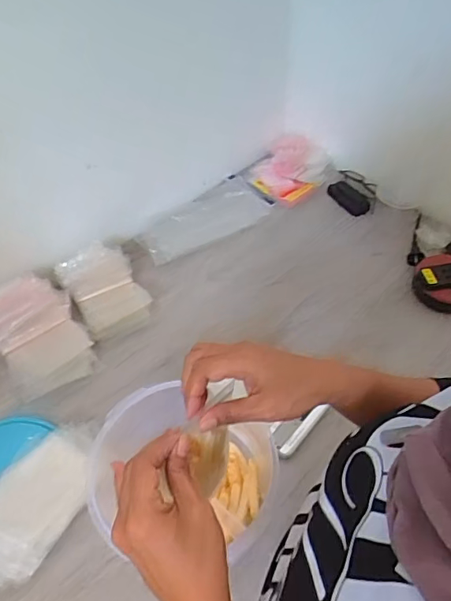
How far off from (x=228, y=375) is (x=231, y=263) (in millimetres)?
598

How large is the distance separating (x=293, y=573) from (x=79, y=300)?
2.287ft

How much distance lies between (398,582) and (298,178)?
1.016 meters

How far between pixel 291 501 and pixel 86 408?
13.95 inches

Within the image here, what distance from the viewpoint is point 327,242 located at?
1.033 metres

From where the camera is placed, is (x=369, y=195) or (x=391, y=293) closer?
(x=391, y=293)

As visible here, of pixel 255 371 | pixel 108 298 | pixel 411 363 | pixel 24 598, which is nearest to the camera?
pixel 255 371

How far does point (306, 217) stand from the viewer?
1076 mm

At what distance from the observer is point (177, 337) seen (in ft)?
2.876

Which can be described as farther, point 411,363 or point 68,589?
point 411,363

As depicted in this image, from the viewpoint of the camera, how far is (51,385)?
78.0 cm

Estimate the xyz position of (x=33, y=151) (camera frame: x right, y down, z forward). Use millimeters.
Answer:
(-333, -258, 823)

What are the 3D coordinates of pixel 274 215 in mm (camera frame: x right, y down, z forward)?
(112, -193, 1079)

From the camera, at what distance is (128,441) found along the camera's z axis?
0.710 meters

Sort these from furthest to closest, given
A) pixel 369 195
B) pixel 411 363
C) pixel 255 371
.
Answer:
pixel 369 195
pixel 411 363
pixel 255 371

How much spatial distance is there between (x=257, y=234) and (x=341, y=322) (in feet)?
0.934

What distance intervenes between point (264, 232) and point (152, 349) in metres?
0.371

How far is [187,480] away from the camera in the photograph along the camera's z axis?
14.29 inches

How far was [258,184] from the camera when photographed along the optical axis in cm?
114.0

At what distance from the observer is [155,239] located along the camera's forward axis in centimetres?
102.0

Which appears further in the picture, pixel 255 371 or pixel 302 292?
pixel 302 292

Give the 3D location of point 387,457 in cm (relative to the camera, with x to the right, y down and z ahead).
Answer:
(11.0, 10.7, 32.4)

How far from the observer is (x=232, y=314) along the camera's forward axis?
908 millimetres
